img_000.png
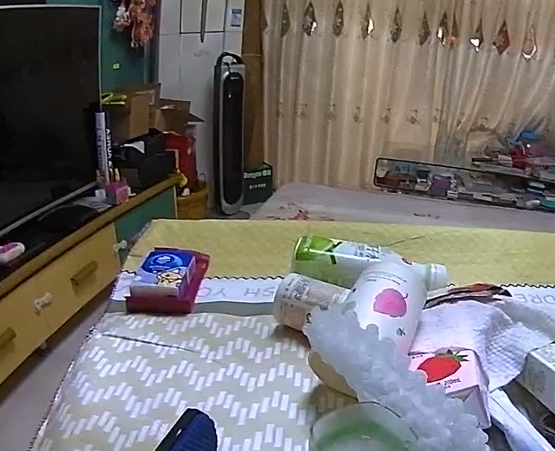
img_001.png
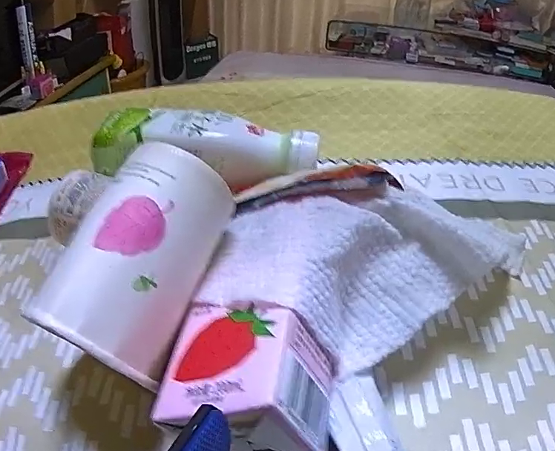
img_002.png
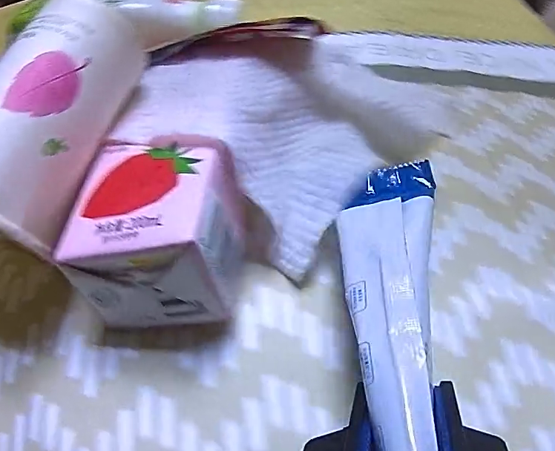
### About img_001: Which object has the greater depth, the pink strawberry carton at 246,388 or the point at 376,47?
the point at 376,47

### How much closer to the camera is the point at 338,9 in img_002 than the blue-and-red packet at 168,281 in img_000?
0.115 m

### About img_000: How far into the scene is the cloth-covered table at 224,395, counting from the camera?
0.327 m

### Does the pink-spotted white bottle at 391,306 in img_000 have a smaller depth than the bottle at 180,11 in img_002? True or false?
false

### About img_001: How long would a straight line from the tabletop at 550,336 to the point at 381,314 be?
0.099 m

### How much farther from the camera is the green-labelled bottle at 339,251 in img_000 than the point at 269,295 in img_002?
0.277 m

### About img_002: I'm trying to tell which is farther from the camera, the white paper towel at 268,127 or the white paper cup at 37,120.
the white paper towel

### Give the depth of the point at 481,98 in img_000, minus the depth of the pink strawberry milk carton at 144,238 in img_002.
2.571 m

